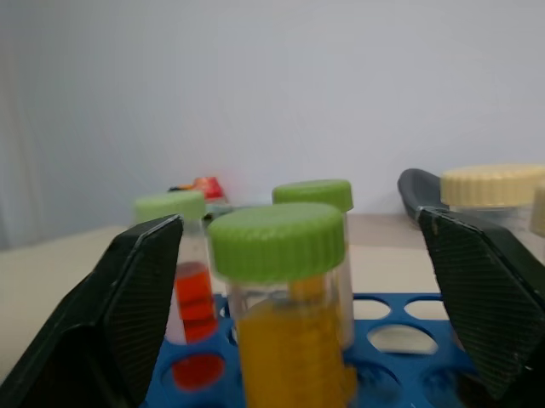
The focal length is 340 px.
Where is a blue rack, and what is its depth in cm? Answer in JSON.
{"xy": [392, 380], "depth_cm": 12.7}
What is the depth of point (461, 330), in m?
0.077
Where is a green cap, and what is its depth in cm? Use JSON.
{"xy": [281, 242], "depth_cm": 7.4}
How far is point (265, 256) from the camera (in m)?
0.074
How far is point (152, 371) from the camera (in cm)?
7.2
